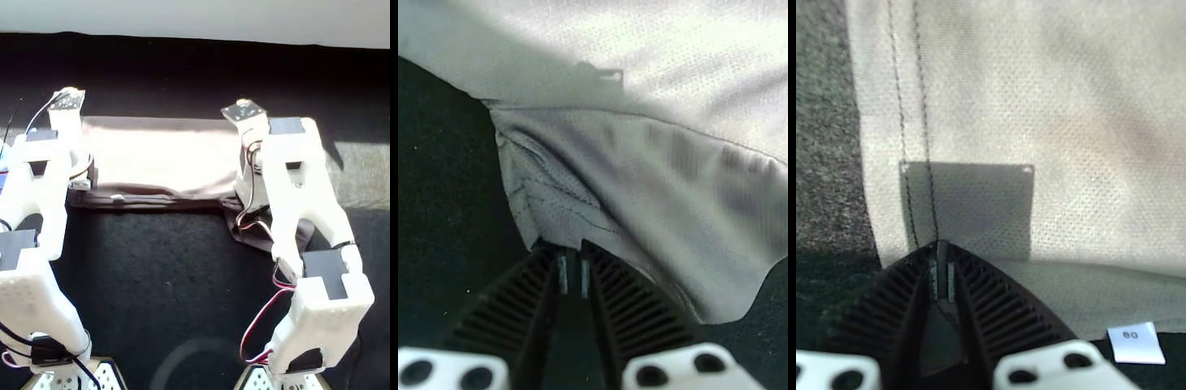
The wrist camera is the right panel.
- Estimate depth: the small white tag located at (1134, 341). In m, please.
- 0.142 m
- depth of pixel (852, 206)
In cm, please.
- 11.9 cm
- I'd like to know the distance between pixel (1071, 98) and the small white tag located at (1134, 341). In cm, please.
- 9.5 cm
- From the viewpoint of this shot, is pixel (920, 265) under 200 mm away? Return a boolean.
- true
